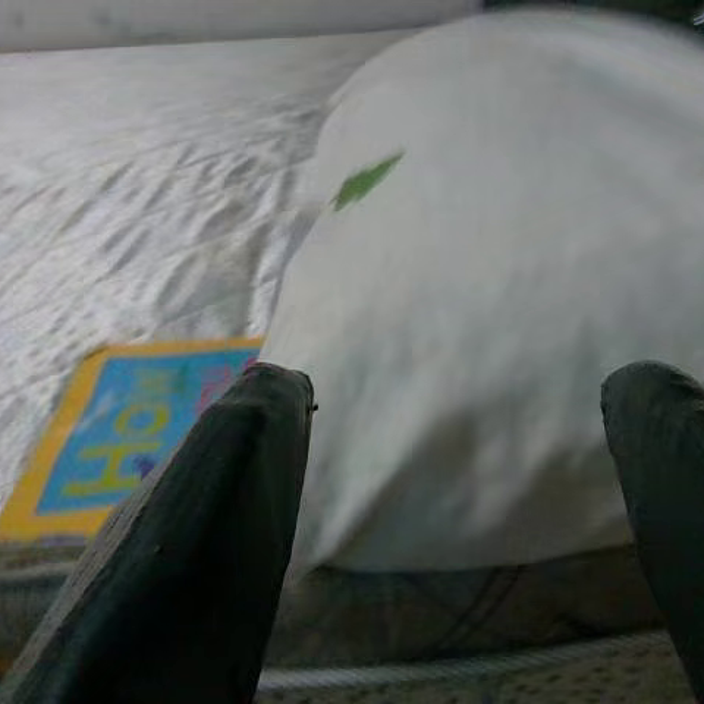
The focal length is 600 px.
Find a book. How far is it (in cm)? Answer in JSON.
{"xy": [125, 433], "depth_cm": 36.5}
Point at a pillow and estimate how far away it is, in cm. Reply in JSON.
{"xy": [572, 279], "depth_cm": 22.5}
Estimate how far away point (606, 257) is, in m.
0.225
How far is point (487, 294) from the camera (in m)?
0.231
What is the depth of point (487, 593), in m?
0.294
